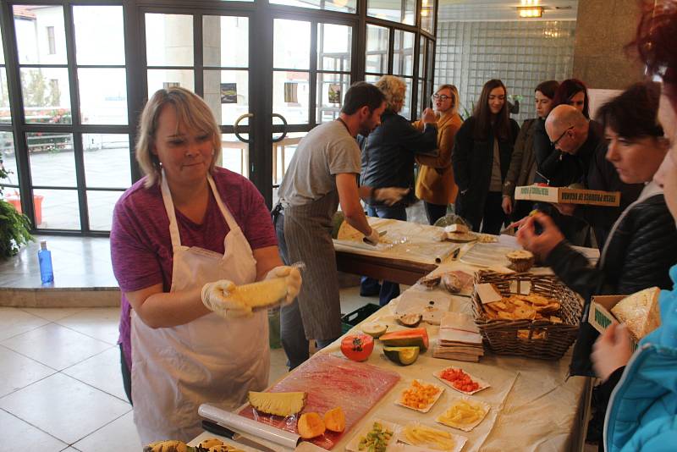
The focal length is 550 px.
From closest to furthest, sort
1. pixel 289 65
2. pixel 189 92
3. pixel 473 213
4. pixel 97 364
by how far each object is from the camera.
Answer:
pixel 189 92
pixel 97 364
pixel 473 213
pixel 289 65

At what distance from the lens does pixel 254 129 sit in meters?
4.97

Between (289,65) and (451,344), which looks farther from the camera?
(289,65)

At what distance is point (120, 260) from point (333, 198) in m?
1.49

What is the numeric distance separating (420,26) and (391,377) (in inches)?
204

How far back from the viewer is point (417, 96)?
633cm

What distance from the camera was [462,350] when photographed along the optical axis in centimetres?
176

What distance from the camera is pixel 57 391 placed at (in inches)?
122

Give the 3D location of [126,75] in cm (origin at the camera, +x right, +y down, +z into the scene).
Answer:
(-189, -134, 488)

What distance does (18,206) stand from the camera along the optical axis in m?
5.36

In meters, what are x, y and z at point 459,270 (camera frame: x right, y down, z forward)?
(0.59, 0.21, 2.64)

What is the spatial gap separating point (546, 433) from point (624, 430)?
1.70ft

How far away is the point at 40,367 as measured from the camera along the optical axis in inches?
132

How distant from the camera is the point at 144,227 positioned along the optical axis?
157 centimetres

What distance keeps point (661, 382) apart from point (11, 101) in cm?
572

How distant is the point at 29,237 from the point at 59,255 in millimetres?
334

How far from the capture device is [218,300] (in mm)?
1357

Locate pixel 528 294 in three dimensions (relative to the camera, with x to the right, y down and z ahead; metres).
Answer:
(0.70, 0.25, 2.02)

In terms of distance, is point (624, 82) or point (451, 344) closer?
point (451, 344)

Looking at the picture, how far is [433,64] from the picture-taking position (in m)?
6.89

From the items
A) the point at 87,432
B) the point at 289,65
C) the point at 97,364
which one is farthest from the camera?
the point at 289,65

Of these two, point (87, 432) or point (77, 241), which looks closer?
point (87, 432)

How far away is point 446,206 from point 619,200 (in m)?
2.40
